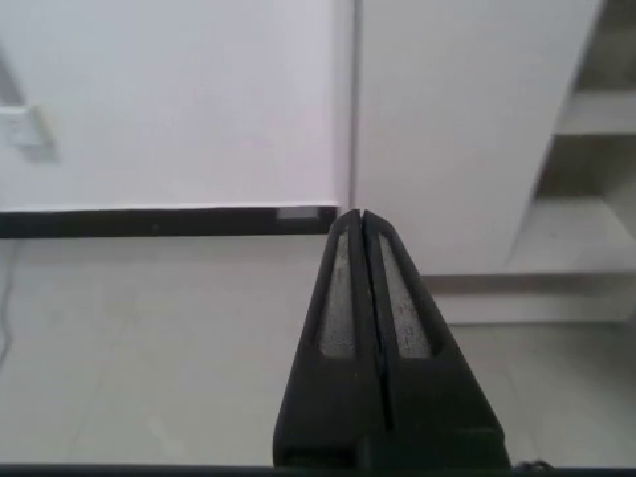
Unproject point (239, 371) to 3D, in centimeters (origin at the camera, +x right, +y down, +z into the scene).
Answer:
(-11.7, 19.7, 63.7)

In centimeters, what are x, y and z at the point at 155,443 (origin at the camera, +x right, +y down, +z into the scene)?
(-21.4, 26.9, 56.4)

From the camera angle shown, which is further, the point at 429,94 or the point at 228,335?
the point at 228,335

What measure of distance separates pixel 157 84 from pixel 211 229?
0.271 m

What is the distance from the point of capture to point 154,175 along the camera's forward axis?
0.760 meters

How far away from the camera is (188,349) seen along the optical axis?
66.3 centimetres

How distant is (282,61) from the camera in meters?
0.650

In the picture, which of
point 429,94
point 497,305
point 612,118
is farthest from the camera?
point 497,305

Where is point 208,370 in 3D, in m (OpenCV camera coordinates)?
(-0.162, 0.195, 0.638)

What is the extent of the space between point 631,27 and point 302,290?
2.069 ft

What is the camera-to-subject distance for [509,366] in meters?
0.646

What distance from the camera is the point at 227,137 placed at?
72.1cm

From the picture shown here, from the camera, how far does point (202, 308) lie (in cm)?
71.7

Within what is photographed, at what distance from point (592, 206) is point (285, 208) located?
51.9cm

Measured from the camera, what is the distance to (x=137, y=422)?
1.916ft

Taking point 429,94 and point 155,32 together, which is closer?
point 429,94

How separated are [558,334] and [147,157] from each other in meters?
0.742

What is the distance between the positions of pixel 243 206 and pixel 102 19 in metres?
0.353

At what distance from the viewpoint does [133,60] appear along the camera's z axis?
647mm

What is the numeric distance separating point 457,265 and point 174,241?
519 mm

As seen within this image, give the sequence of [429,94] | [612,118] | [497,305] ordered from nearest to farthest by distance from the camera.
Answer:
[429,94], [612,118], [497,305]

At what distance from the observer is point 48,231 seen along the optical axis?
812mm
